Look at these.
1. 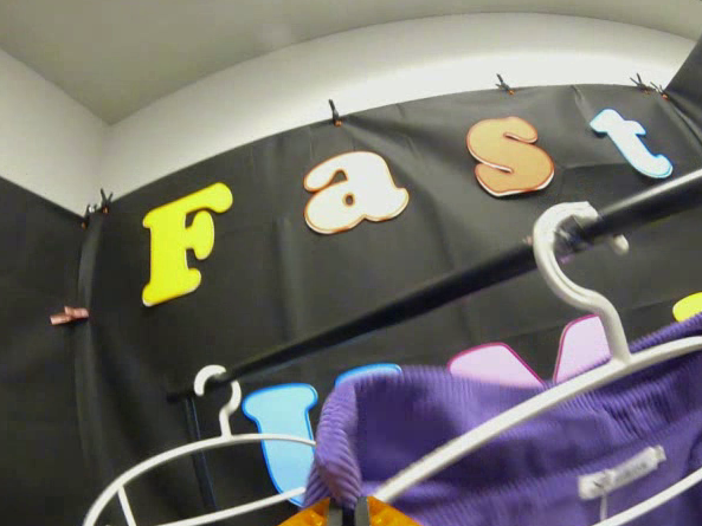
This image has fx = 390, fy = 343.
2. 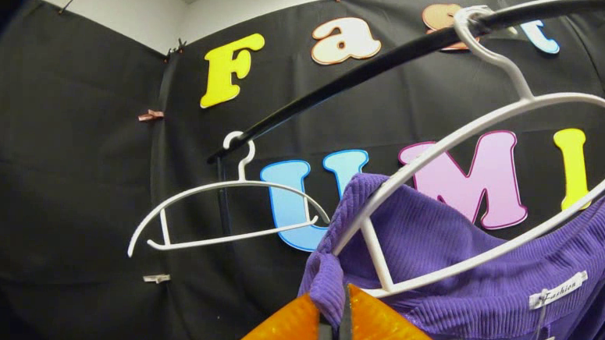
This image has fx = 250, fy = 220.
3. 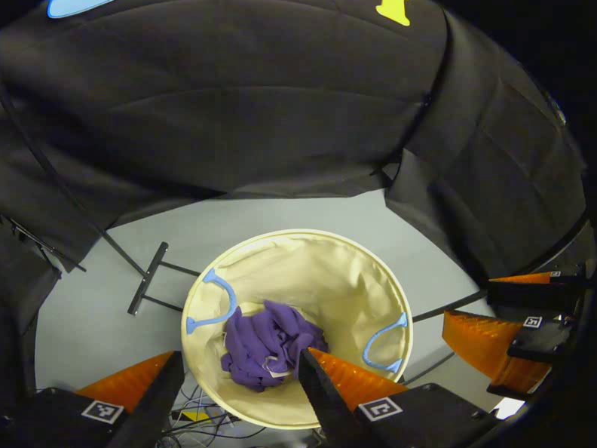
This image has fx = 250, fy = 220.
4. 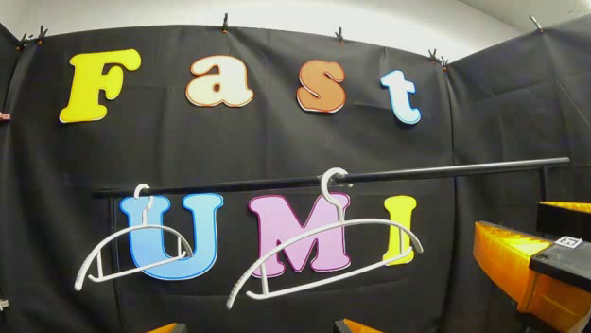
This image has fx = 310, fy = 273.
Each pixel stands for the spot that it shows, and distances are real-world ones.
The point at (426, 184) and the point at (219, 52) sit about 1.013 m from each other.
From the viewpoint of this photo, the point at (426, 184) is 1.172 m away.
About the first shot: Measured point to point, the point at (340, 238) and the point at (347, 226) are 0.036 m apart.
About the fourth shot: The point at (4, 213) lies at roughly 0.643 m from the camera.
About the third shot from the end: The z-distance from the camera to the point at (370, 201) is 0.147 m.
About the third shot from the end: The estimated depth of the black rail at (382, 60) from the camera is 0.187 m.
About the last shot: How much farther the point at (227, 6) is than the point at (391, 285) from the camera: 0.314 m.
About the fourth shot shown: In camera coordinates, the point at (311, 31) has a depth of 1.403 m.
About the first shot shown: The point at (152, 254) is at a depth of 0.921 m.
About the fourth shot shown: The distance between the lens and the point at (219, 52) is 1.064 m.
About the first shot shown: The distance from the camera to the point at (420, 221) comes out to 0.814 m.
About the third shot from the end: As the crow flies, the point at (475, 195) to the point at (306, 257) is 0.515 m.
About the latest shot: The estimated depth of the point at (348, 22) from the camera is 1.495 m.
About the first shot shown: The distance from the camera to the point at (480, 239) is 0.767 m.
